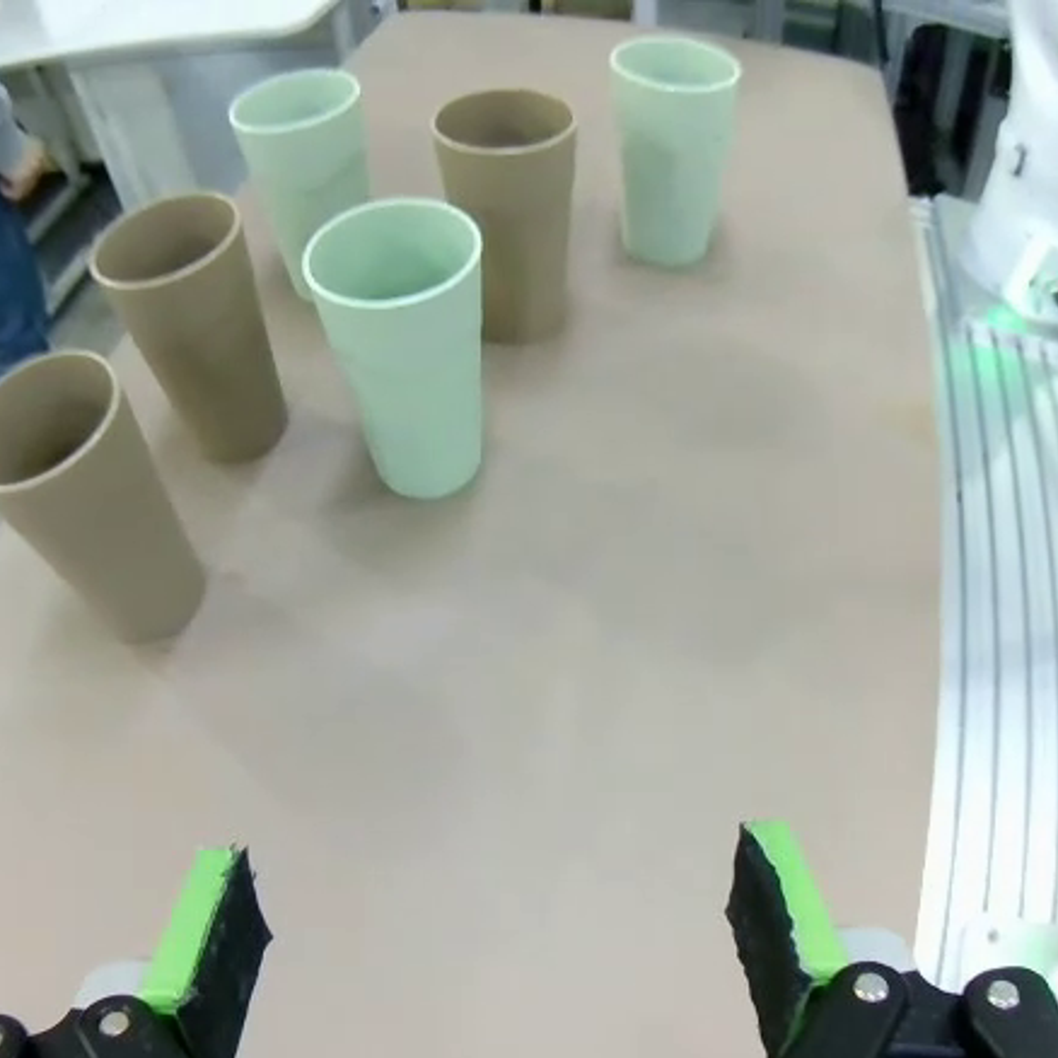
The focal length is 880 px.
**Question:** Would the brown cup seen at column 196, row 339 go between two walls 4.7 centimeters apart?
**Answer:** No.

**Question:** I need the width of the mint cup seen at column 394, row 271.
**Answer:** 7.4 centimeters.

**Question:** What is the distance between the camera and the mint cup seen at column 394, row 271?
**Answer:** 46.1 centimeters.

